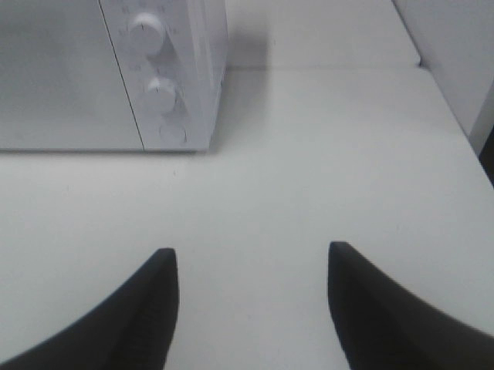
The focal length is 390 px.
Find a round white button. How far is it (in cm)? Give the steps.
Location: (147, 28)
Opposite edges: (129, 33), (165, 33)
Size in pixels = 165 - 129 = 36 px
Real size ≈ 3.7 cm
Depth = focal length × real size / size in pixels = 390 × 3.7 / 36 = 40.1 cm
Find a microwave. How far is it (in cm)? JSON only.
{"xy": [103, 75], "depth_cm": 45.8}
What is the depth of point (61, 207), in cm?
49.5
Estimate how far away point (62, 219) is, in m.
0.482
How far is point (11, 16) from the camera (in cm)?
41.1
